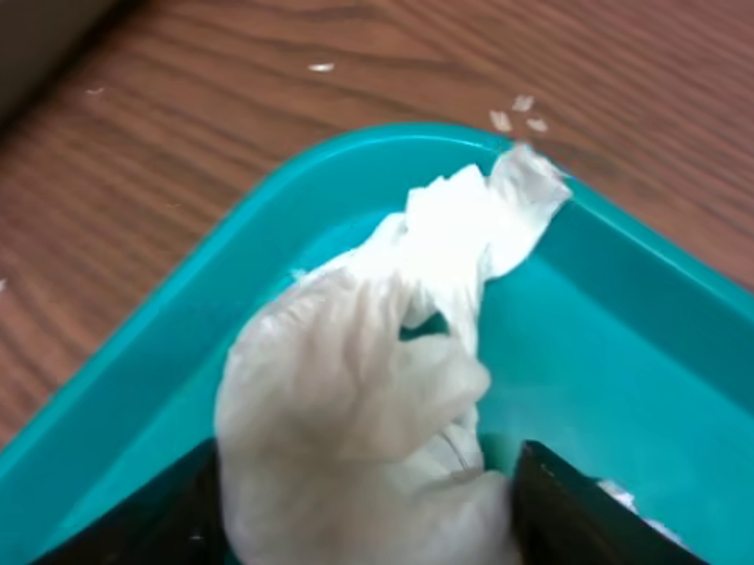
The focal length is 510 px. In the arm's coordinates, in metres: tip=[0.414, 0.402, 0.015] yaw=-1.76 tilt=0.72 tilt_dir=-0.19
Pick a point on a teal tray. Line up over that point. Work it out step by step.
Teal tray: at (663, 379)
Going straight down, the gripper lands at: (369, 467)
Gap right in the picture ≈ 0.067 m
Gap up in the picture ≈ 0.018 m
Picture right, in the arm's axes = (cos(yaw), sin(yaw)) = (cos(-1.76), sin(-1.76)) = (-0.188, -0.982)
Picture up, in the arm's axes = (-sin(yaw), cos(yaw)) = (0.982, -0.188)
Move = gap right × picture right + gap up × picture up = 0.067 × (-0.188, -0.982) + 0.018 × (0.982, -0.188) = (0.005, -0.069) m
Goal = tip + move = (0.414, 0.402) + (0.005, -0.069) = (0.419, 0.333) m
Length of the move = √(0.005² + (-0.069)²) = 0.069 m
Lined up already (within 0.02 m)? 0.069 ≥ 0.02, so no
